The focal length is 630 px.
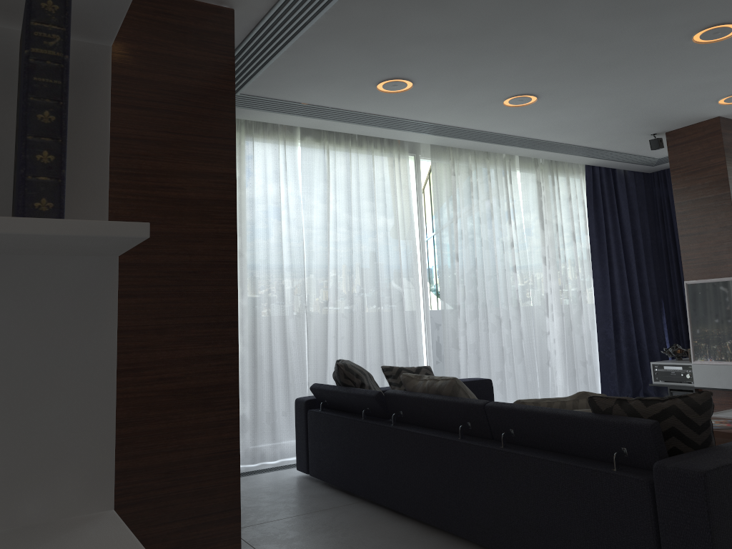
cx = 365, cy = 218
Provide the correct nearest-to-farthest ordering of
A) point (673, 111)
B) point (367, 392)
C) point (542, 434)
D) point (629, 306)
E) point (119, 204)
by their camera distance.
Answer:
point (542, 434), point (119, 204), point (367, 392), point (673, 111), point (629, 306)

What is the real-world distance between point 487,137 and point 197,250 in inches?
134

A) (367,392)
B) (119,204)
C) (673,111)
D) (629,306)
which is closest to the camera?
(119,204)

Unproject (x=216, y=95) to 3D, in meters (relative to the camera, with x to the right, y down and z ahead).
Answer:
(-0.72, -0.59, 3.03)

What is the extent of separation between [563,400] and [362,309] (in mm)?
2680

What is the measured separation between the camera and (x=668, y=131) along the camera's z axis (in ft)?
18.7

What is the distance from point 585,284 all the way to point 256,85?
4.17 meters

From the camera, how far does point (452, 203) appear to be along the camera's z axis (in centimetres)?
578

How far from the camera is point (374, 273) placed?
5.31 m

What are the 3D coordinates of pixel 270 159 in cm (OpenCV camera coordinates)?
(-76, -47, 502)

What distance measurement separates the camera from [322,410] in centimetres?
399

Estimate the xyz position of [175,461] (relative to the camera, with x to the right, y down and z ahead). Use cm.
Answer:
(-80, 103, 266)

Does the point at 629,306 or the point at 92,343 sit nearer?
the point at 92,343

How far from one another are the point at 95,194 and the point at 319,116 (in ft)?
12.8

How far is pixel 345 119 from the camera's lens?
4.94 m

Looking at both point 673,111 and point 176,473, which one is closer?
point 176,473

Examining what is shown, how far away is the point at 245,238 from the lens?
4.79m

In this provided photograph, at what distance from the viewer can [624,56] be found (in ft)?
13.0

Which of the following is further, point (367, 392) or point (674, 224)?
point (674, 224)

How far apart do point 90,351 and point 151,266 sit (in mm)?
1962

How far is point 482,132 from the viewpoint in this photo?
544cm

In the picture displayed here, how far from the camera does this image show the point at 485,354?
5753 mm

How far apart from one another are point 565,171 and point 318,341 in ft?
11.0
